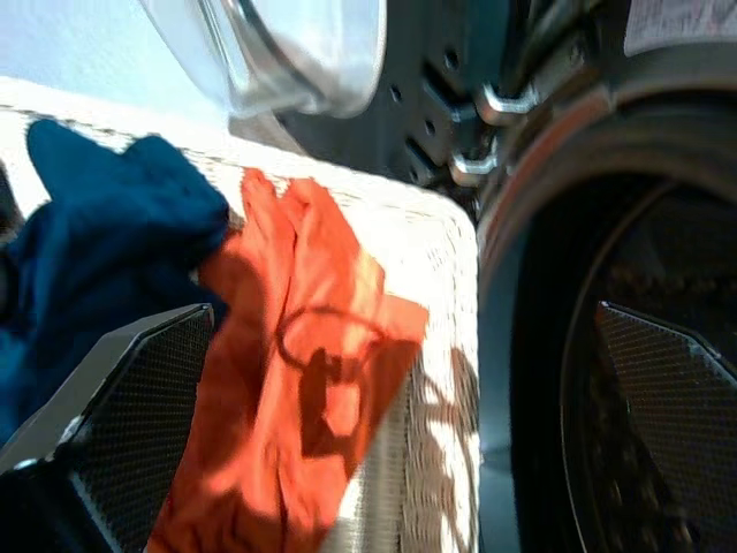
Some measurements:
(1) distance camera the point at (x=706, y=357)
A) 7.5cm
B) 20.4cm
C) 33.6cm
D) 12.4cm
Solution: A)
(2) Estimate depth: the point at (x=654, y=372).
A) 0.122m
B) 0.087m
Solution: B)
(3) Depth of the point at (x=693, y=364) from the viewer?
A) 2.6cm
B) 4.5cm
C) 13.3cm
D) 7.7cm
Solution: D)
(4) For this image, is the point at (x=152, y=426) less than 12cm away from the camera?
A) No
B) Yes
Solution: B)
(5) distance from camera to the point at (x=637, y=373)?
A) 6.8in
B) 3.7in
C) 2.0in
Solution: B)
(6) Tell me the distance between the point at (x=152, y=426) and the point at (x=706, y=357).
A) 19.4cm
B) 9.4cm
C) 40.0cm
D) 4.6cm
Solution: B)
